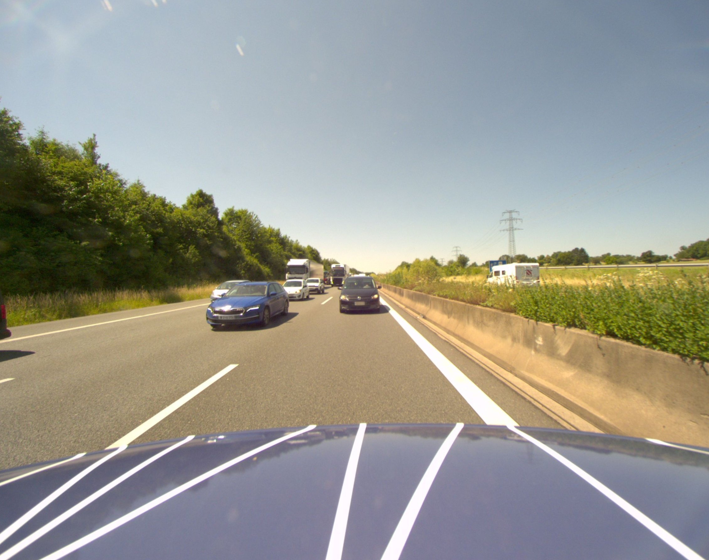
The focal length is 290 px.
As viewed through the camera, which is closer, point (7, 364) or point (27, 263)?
point (7, 364)

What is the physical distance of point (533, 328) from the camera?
4043mm

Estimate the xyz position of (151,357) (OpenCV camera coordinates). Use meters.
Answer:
(-4.53, 1.73, 6.56)

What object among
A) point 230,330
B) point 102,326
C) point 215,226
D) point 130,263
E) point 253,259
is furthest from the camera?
point 253,259

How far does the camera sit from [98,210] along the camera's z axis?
73.5ft

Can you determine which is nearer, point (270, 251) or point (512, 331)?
point (512, 331)

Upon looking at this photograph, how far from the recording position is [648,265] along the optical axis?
26.3 metres

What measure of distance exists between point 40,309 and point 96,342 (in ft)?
26.0

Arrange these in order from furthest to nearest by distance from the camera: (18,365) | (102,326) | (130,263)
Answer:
1. (130,263)
2. (102,326)
3. (18,365)

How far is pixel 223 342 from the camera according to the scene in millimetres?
7847

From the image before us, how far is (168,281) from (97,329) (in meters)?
18.5

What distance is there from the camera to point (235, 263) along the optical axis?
4303 centimetres

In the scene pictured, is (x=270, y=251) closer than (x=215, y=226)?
No

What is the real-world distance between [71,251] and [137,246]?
4185mm

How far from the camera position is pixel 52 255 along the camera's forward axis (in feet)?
53.4

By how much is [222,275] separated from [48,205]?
20.6 metres

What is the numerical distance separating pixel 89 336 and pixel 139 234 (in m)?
13.9

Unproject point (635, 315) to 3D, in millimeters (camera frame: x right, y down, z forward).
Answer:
(2743, 347, 2701)

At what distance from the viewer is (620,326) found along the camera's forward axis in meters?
2.93

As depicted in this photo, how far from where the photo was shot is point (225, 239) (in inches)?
1751

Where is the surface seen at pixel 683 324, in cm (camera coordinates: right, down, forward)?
(301, 41, 252)

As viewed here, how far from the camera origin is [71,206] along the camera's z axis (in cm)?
1840

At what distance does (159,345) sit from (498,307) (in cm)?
824
